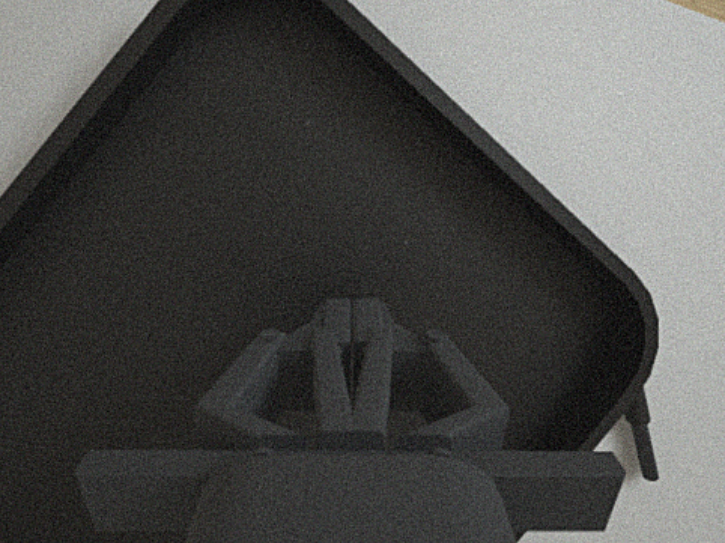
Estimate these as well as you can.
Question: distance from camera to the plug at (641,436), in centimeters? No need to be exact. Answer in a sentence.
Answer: The plug at (641,436) has a depth from the camera of 19 cm.

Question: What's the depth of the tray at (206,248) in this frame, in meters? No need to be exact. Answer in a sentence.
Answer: The tray at (206,248) has a depth from the camera of 0.15 m.

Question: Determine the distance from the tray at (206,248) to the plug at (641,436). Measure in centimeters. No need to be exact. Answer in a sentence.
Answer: Measured in 3D, the distance from the tray at (206,248) to the plug at (641,436) is 20 cm.

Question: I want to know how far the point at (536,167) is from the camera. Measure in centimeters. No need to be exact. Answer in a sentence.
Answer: From the lens, the point at (536,167) is about 17 cm away.

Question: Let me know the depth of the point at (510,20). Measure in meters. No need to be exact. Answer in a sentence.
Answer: From where the picture was taken, the point at (510,20) is about 0.15 m away.

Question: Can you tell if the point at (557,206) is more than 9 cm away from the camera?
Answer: yes

